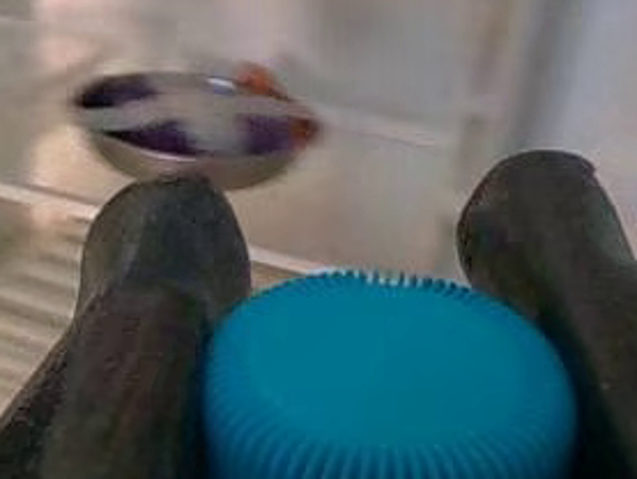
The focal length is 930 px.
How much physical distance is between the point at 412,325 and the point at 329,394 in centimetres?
1.1

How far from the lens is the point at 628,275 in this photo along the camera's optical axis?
79 mm

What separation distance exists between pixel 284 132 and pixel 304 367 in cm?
49.0

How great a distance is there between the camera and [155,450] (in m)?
0.062

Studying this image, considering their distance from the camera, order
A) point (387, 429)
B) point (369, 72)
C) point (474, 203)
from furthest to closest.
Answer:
point (369, 72), point (474, 203), point (387, 429)

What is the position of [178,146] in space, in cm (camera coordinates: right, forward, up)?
(-8.1, 52.3, 5.4)

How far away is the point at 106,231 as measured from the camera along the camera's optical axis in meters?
0.088

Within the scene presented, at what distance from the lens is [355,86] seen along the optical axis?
670mm

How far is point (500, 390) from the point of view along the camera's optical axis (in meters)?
0.069

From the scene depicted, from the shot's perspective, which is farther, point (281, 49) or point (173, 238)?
point (281, 49)

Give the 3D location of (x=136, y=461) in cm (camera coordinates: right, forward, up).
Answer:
(-1.2, 6.0, -1.4)

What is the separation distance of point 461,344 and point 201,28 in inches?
25.50

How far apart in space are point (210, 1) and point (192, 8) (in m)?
0.017

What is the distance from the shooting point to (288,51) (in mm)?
676

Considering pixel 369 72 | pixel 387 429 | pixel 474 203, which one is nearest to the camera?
pixel 387 429

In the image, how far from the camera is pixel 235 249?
0.091m

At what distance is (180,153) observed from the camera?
515 mm

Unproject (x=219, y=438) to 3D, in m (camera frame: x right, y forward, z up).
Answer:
(-0.007, 0.067, -0.014)

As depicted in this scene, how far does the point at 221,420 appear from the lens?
0.068 meters

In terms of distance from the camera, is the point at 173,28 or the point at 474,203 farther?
the point at 173,28

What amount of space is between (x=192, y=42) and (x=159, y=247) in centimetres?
63.4
